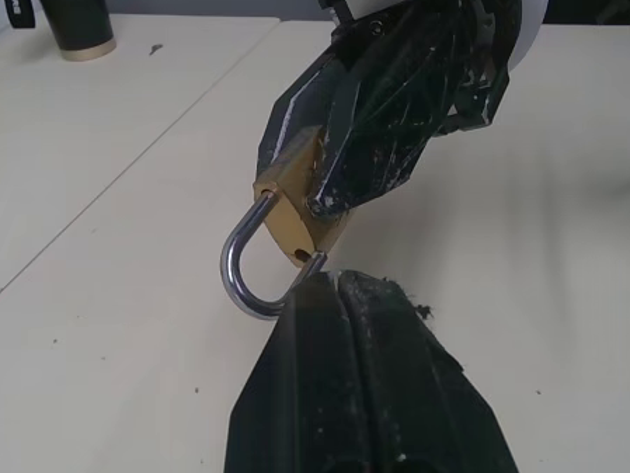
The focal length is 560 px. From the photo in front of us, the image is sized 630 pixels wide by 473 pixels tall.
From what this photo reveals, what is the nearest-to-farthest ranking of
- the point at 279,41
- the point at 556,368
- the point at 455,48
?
1. the point at 455,48
2. the point at 556,368
3. the point at 279,41

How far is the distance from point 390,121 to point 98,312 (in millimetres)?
242

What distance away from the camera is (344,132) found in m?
0.12

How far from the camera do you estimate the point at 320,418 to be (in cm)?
6.1

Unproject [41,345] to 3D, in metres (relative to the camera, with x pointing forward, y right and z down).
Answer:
(0.294, -0.149, 0.060)

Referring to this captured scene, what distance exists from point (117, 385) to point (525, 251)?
229 millimetres

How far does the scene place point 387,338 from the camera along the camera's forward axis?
0.07 m

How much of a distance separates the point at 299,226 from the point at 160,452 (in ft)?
0.58

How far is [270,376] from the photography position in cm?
6.9

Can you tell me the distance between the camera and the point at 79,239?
1.199 feet

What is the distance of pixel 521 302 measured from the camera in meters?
0.29

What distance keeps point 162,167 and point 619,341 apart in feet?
1.06

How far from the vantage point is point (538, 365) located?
257 millimetres

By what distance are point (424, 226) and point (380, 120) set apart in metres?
0.22

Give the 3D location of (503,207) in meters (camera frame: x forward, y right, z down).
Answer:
(0.346, 0.115, -0.018)

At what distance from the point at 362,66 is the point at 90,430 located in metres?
0.21

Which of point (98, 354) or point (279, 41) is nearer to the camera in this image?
point (98, 354)

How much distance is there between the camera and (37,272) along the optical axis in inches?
13.49

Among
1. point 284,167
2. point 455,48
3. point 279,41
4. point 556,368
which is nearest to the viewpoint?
point 284,167

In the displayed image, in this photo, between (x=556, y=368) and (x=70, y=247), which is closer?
(x=556, y=368)

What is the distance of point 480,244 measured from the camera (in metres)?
0.32

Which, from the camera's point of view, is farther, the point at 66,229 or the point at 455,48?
the point at 66,229

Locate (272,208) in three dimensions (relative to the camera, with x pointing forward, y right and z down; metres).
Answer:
(0.107, -0.008, -0.005)
